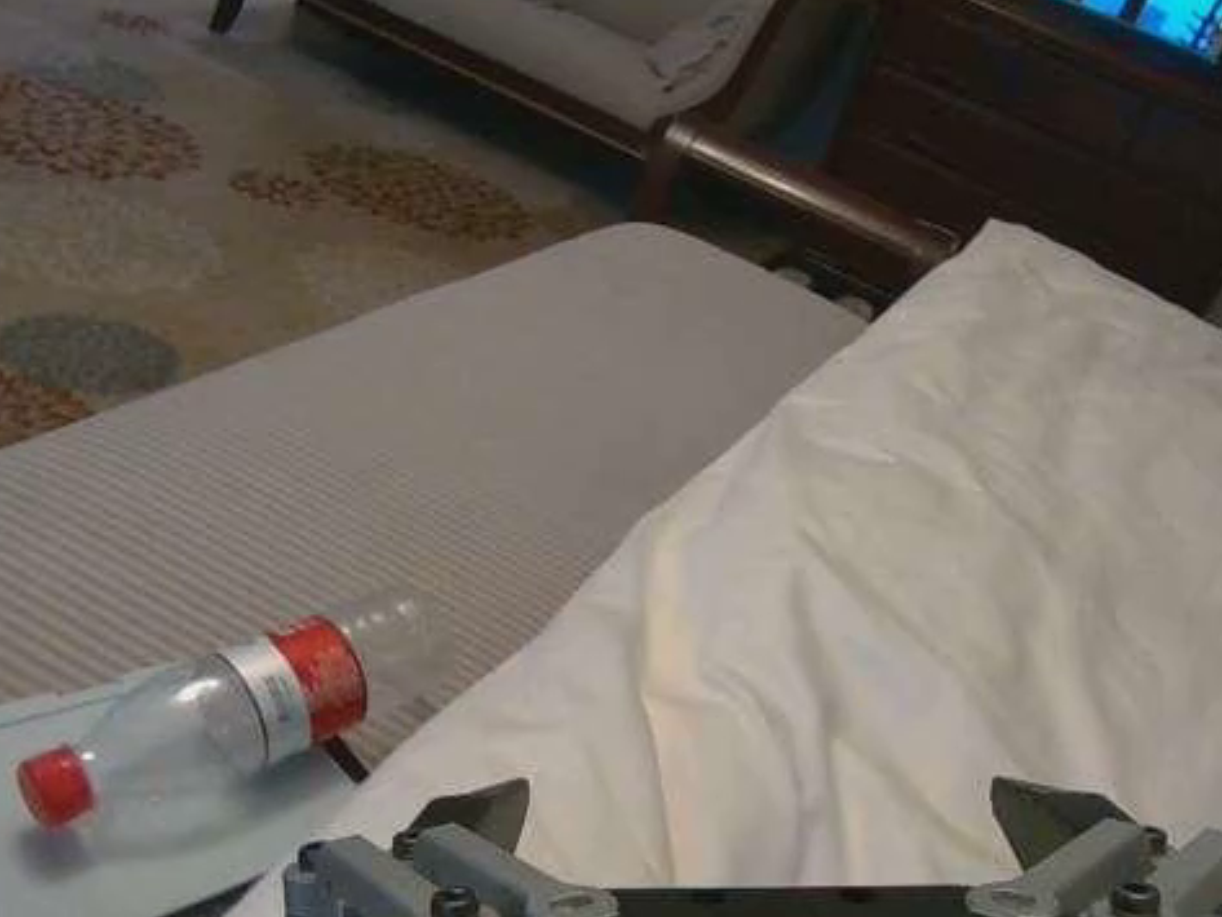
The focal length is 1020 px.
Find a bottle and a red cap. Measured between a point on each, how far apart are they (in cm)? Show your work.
Bottle: pixel (213, 721), depth ≈ 47.1 cm
Red cap: pixel (58, 786), depth ≈ 42.5 cm
Offset in the image plane ≈ 4.9 cm
Depth offset = 47.1 - 42.5 = 4.6 cm
Straight-line distance = √(offset in the image plane² + depth offset²) = √(4.9² + 4.6²) = 6.7 cm
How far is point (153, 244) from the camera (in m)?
1.875
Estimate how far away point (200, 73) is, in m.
2.671
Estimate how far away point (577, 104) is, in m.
2.756
